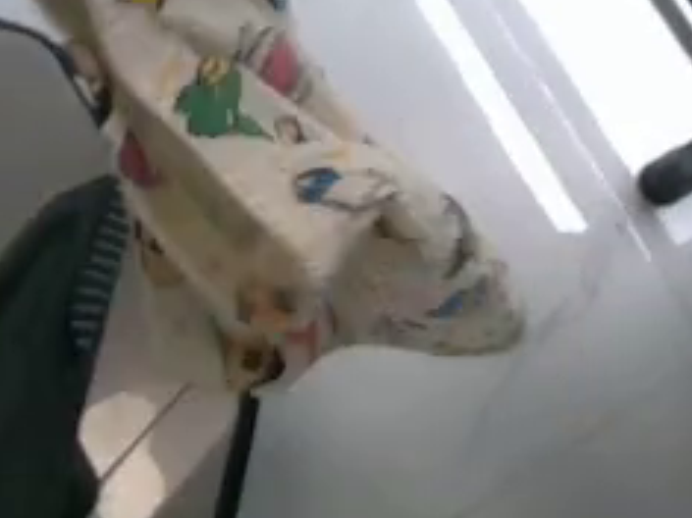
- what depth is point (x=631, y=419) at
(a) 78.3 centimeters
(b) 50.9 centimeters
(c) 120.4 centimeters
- a
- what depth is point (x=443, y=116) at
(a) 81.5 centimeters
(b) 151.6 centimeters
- a
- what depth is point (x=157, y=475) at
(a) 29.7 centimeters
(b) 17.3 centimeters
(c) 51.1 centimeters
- c
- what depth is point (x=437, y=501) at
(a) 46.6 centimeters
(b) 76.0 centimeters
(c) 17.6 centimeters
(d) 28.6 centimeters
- b
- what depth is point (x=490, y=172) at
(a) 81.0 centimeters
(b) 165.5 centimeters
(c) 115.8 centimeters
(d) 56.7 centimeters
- a
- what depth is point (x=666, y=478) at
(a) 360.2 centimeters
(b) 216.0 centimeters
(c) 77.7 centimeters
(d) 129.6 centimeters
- c
